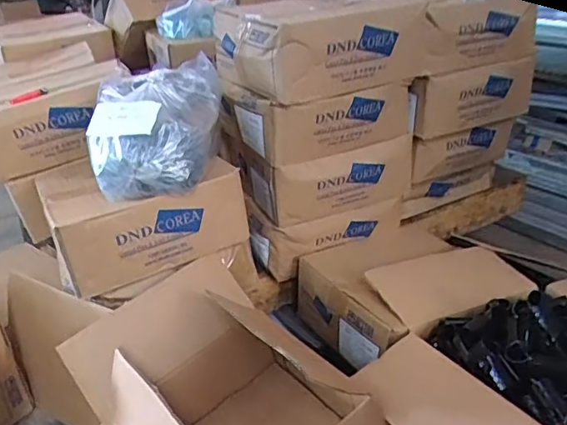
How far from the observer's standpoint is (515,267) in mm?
1077

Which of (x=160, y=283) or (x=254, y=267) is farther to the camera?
(x=254, y=267)

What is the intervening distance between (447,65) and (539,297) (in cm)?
44.8

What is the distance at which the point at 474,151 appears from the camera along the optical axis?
1.197m

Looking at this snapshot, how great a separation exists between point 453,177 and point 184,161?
649mm

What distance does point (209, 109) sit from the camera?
0.978 meters

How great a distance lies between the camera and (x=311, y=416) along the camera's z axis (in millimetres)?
890

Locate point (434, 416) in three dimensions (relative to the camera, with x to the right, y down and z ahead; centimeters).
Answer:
(19.6, 26.6, 70.4)

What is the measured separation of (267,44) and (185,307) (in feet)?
1.658

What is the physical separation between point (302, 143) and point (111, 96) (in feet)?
1.203

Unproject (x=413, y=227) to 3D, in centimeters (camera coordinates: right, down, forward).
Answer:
(30.3, 3.4, 125.4)

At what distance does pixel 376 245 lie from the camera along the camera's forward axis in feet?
3.884

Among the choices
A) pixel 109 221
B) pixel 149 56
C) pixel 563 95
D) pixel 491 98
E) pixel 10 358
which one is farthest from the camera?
pixel 563 95

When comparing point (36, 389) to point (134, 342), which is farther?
point (36, 389)

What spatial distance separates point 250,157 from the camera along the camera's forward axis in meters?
1.149

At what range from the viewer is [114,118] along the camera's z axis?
35.01 inches

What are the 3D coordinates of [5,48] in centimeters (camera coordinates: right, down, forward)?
(-83.1, -49.0, 161.4)

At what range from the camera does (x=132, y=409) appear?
2.528ft

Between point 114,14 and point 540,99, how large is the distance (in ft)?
5.220

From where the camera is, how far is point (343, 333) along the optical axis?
0.977 m

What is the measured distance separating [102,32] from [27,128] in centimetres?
89.7

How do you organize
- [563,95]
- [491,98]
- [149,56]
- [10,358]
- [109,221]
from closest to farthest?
[109,221]
[10,358]
[491,98]
[149,56]
[563,95]

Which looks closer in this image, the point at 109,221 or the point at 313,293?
the point at 109,221
